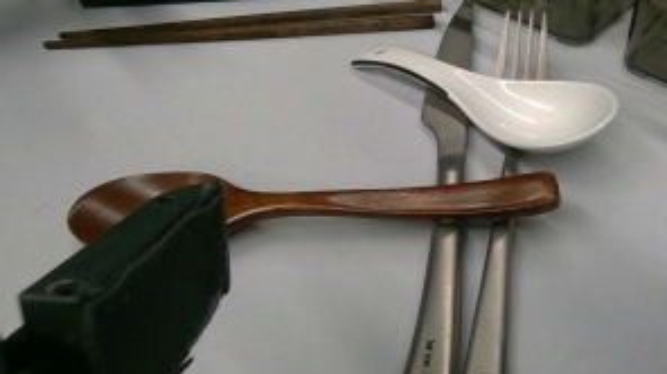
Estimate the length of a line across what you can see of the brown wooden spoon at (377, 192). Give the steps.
Actual size ≈ 17.7 cm
Edge pixels: (70, 210), (556, 183)
Size in pixels = √((556 − 70)² + (210 − 183)²) = 487 px
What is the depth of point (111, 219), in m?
0.178
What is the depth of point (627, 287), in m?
0.151
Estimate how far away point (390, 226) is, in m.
0.179
